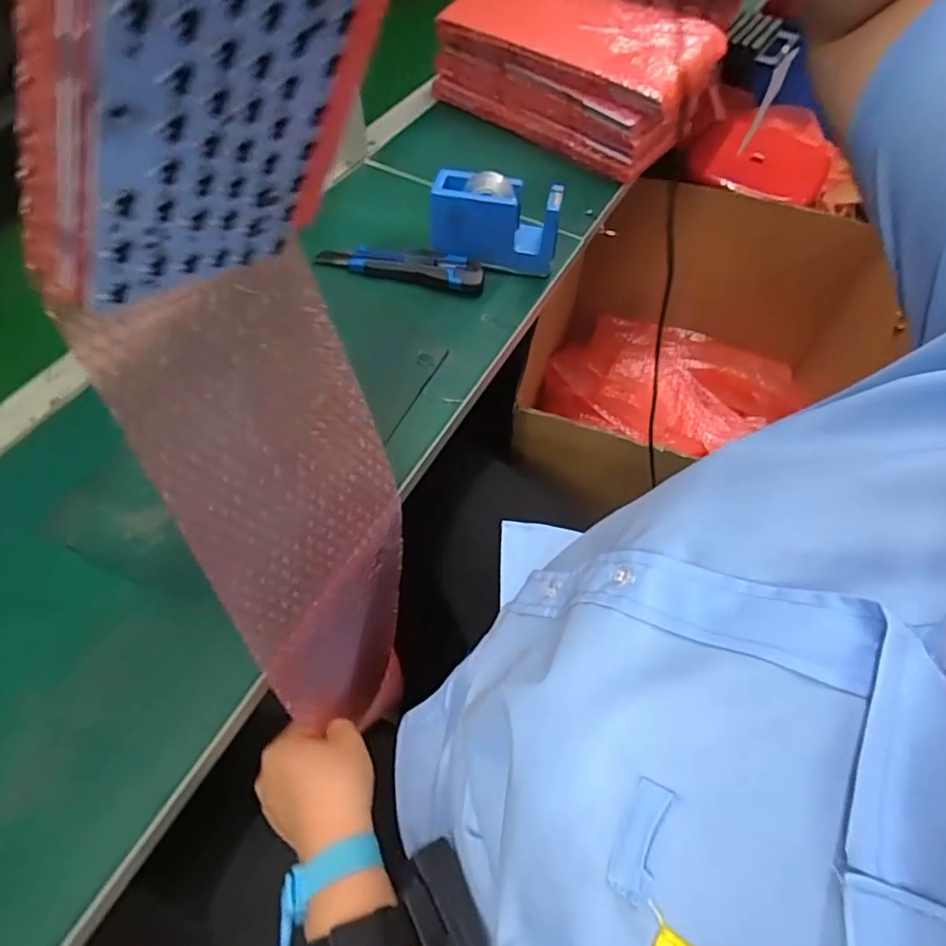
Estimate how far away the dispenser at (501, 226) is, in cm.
59.1
